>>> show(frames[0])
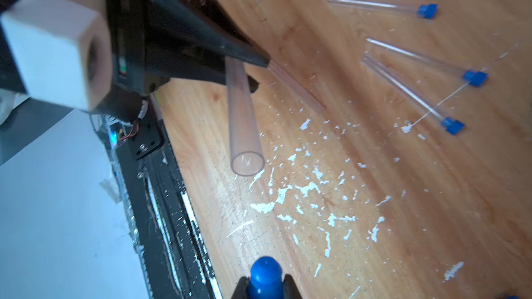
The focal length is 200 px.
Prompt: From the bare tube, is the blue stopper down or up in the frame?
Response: down

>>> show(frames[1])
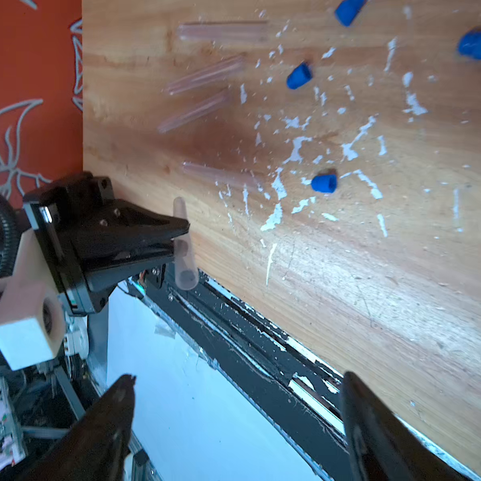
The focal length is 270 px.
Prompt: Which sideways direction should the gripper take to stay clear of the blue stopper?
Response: left

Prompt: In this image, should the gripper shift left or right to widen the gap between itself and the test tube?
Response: right

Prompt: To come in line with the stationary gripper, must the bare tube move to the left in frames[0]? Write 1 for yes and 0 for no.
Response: 1

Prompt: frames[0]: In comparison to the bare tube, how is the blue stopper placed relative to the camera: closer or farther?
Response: closer

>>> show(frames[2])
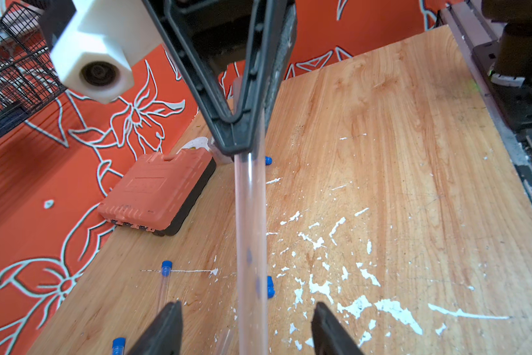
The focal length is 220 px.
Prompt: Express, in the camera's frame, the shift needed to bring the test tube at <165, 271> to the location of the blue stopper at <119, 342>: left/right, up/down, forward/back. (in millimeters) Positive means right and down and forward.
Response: [-47, 78, -50]

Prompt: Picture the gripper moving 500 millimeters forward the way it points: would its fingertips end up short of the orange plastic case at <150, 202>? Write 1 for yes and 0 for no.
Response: 0

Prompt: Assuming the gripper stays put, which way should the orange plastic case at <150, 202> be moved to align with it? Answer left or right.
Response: right

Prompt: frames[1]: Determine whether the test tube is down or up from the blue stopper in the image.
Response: up

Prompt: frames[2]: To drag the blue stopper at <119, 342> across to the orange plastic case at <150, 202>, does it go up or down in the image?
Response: up

